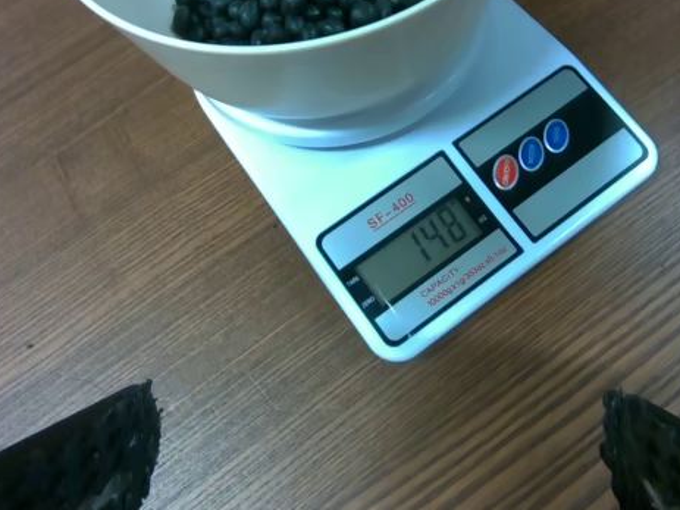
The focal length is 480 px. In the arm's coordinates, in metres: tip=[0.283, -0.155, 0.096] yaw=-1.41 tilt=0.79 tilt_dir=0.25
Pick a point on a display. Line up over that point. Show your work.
Display: pixel (438, 235)
Spot straight below the gripper: (414, 413)
Gap right in the picture ≈ 0.011 m
Gap up in the picture ≈ 0.070 m
Picture right, in the arm's axes = (cos(yaw), sin(yaw)) = (cos(-1.41), sin(-1.41)) = (0.160, -0.987)
Picture up, in the arm's axes = (-sin(yaw), cos(yaw)) = (0.987, 0.160)
Move = gap right · picture right + gap up · picture up = 0.011 · (0.160, -0.987) + 0.070 · (0.987, 0.160) = (0.071, 0.000) m
New position = tip + move = (0.283, -0.155) + (0.071, 0.000) = (0.354, -0.155) m
Length of the move = √(0.071² + 0.000²) = 0.071 m
Lined up before moving (within 0.02 m)? 0.071 ≥ 0.02, so no
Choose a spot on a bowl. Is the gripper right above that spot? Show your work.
Bowl: pixel (326, 77)
Spot straight below the gripper: (414, 413)
Gap right in the picture ≈ -0.022 m
Gap up in the picture ≈ 0.097 m
Picture right, in the arm's axes = (cos(yaw), sin(yaw)) = (cos(-1.41), sin(-1.41)) = (0.160, -0.987)
Picture up, in the arm's axes = (-sin(yaw), cos(yaw)) = (0.987, 0.160)
Move = gap right · picture right + gap up · picture up = -0.022 · (0.160, -0.987) + 0.097 · (0.987, 0.160) = (0.092, 0.037) m
New position = tip + move = (0.283, -0.155) + (0.092, 0.037) = (0.375, -0.118) m
Length of the move = √(0.092² + 0.037²) = 0.099 m
Lined up (within 0.02 m)? 0.099 ≥ 0.02, so no
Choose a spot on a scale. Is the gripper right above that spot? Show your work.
Scale: pixel (425, 210)
Spot straight below the gripper: (414, 413)
Gap right in the picture ≈ 0.006 m
Gap up in the picture ≈ 0.080 m
Picture right, in the arm's axes = (cos(yaw), sin(yaw)) = (cos(-1.41), sin(-1.41)) = (0.160, -0.987)
Picture up, in the arm's axes = (-sin(yaw), cos(yaw)) = (0.987, 0.160)
Move = gap right · picture right + gap up · picture up = 0.006 · (0.160, -0.987) + 0.080 · (0.987, 0.160) = (0.080, 0.007) m
New position = tip + move = (0.283, -0.155) + (0.080, 0.007) = (0.363, -0.148) m
Length of the move = √(0.080² + 0.007²) = 0.080 m
Lined up (within 0.02 m)? 0.080 ≥ 0.02, so no
